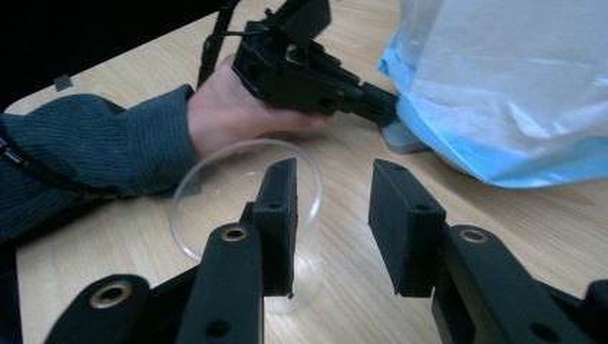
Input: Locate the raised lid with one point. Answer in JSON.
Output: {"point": null}
Input: The spot at pixel [240, 83] and the lone upright plastic cup at [217, 208]: distance? Measure in cm. Answer in JSON.
Output: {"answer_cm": 10.3}
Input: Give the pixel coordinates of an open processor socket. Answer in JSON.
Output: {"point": null}
